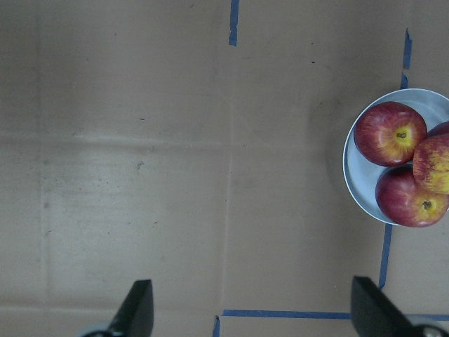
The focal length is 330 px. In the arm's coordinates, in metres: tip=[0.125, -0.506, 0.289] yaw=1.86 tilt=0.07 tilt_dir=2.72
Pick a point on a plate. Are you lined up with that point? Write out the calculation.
Plate: at (362, 173)
Where the gripper would land: (226, 201)
Offset right in the picture ~ 0.183 m
Offset up in the picture ~ 0.034 m
Picture right, in the arm's axes = (cos(yaw), sin(yaw)) = (cos(1.86), sin(1.86)) = (-0.285, 0.958)
Picture up, in the arm's axes = (-sin(yaw), cos(yaw)) = (-0.958, -0.285)
Move = offset right * picture right + offset up * picture up = 0.183 * (-0.285, 0.958) + 0.034 * (-0.958, -0.285) = (-0.085, 0.166) m
New position = tip + move = (0.125, -0.506) + (-0.085, 0.166) = (0.040, -0.340) m
Distance to move = sqrt((-0.085)**2 + 0.166**2) = 0.186 m
Lined up (within 0.02 m)? 0.186 >= 0.02, so no
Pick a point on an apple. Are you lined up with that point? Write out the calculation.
Apple: at (390, 129)
Where the gripper would land: (226, 201)
Offset right in the picture ~ 0.186 m
Offset up in the picture ~ 0.089 m
Picture right, in the arm's axes = (cos(yaw), sin(yaw)) = (cos(1.86), sin(1.86)) = (-0.285, 0.958)
Picture up, in the arm's axes = (-sin(yaw), cos(yaw)) = (-0.958, -0.285)
Move = offset right * picture right + offset up * picture up = 0.186 * (-0.285, 0.958) + 0.089 * (-0.958, -0.285) = (-0.138, 0.153) m
New position = tip + move = (0.125, -0.506) + (-0.138, 0.153) = (-0.013, -0.353) m
Distance to move = sqrt((-0.138)**2 + 0.153**2) = 0.206 m
Lined up (within 0.02 m)? 0.206 >= 0.02, so no
